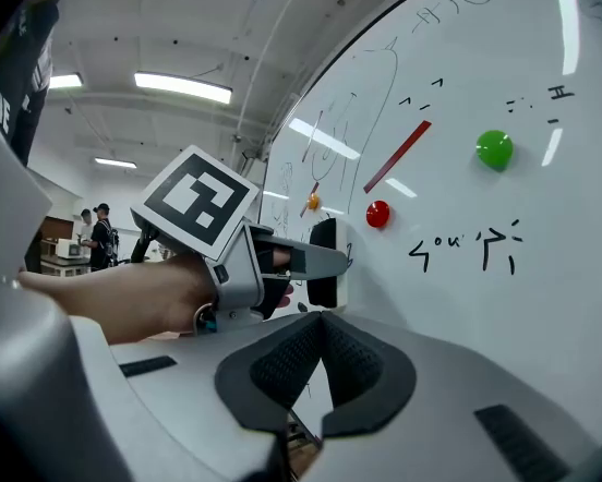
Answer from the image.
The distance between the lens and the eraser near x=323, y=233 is 0.215 metres.
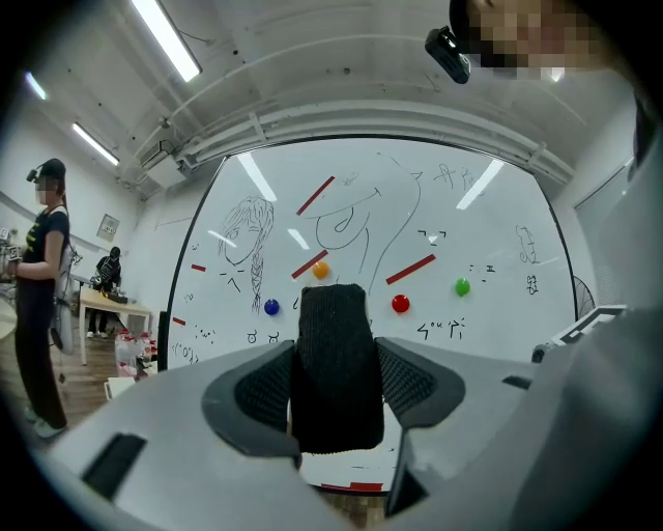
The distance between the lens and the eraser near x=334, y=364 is 0.097 metres.
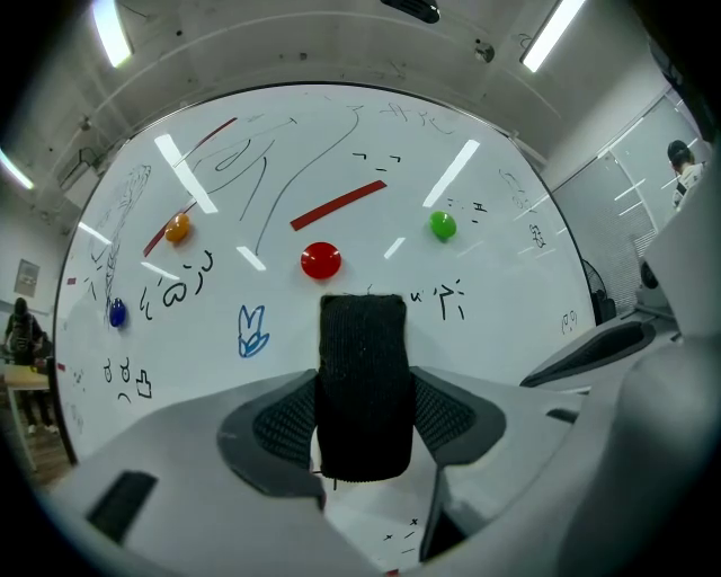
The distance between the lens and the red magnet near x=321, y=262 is 0.121 metres.
